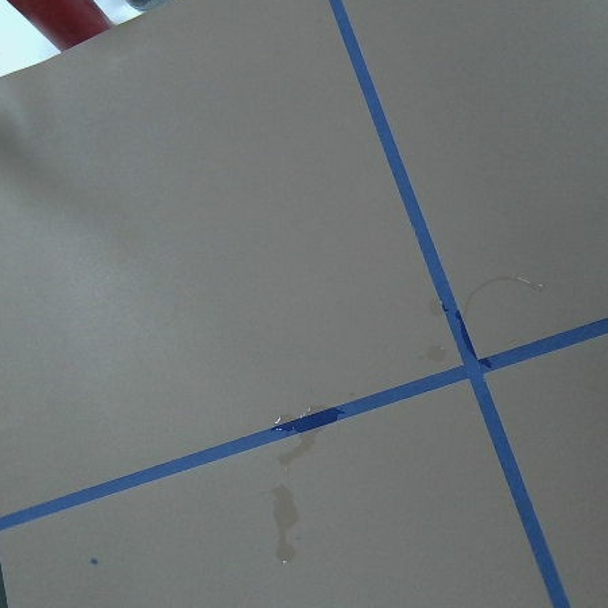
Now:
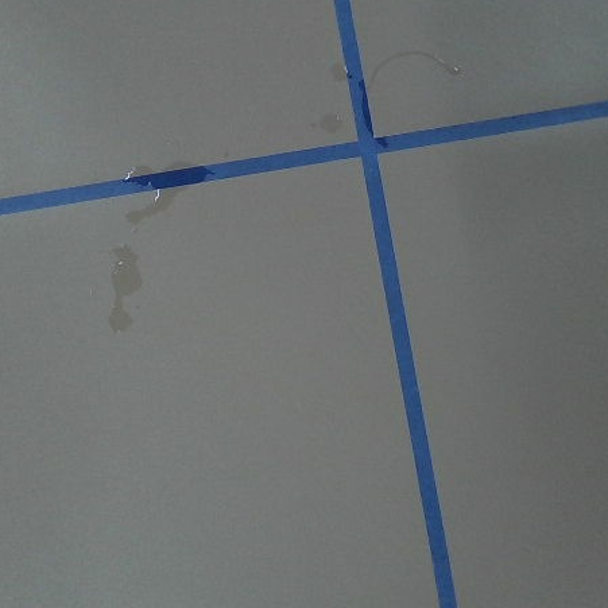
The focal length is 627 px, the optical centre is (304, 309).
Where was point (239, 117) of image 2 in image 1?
[357, 361]
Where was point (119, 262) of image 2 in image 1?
[278, 500]
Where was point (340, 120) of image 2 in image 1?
[444, 349]
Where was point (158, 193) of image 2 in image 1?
[301, 436]
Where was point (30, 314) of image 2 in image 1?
[213, 554]
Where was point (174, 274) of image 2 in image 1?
[324, 505]
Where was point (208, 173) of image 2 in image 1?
[339, 412]
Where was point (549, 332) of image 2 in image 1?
out of view
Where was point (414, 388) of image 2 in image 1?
[561, 592]
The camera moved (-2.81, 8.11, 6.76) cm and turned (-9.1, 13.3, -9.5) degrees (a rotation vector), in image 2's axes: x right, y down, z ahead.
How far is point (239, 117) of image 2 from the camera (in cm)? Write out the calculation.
Match in image 1: (357, 361)
Lens distortion: small
Without the rotation = (357, 361) rotated by (9.1, -13.3, 9.5) degrees = (210, 257)
Shift in y = 257 - 117 = 140 px
Pixels from centre = 257 - 309 = -52 px
Depth = (focal length * move down - pixels from centre * move ahead) / shift = (627 * 8.11 - (-52) * 6.76) / 140 = (5084.97 - (-351.52)) / 140 = 5436.49 / 140 = 38.8 cm
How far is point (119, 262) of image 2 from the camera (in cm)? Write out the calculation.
Match in image 1: (278, 500)
Lens distortion: small
Without the rotation = (278, 500) rotated by (9.1, -13.3, 9.5) degrees = (108, 382)
Shift in y = 382 - 262 = 120 px
Pixels from centre = 382 - 309 = 73 px
Depth = (focal length * move down - pixels from centre * move ahead) / shift = (627 * 8.11 - 73 * 6.76) / 120 = (5084.97 - 493.48) / 120 = 4591.49 / 120 = 38.3 cm
